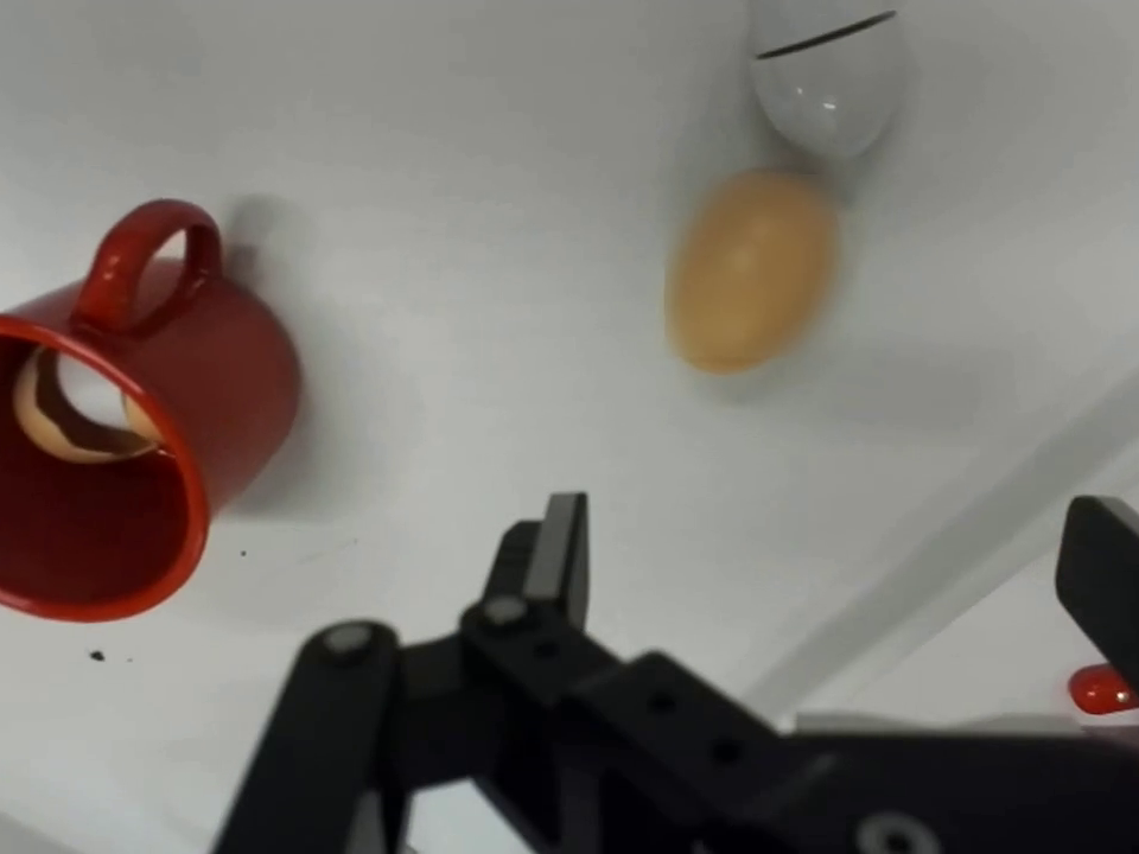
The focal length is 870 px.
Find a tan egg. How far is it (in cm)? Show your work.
Position in the image: (750, 272)
Edge pixels: (698, 369), (804, 176)
Apparent size = √((804 - 698)² + (369 - 176)²) = 220 px
Actual size ≈ 6.2 cm
Distance from the camera = focal length × actual size / apparent size = 870 × 6.2 / 220 = 24.5 cm
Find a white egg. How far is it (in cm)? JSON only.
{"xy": [828, 95], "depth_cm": 22.6}
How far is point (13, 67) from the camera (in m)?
0.261
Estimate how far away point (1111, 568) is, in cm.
14.5
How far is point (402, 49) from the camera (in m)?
0.256
